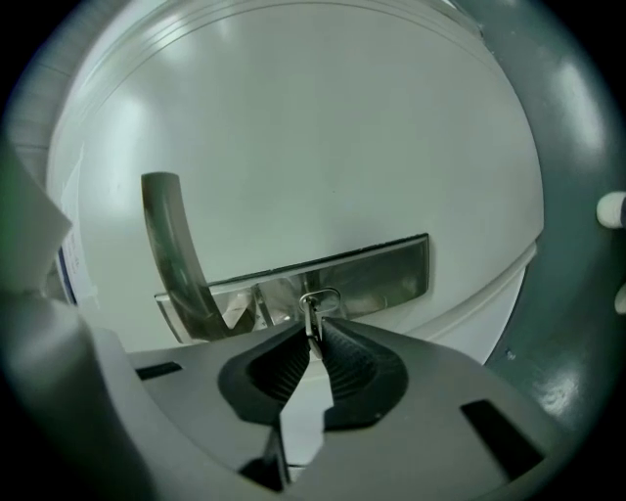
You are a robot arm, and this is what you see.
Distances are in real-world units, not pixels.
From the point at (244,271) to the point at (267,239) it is 3.9cm.
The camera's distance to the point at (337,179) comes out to 12.3cm.
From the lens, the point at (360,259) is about 13.5cm away.
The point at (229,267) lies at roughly 12.8cm from the camera.
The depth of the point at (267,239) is 12.8cm.
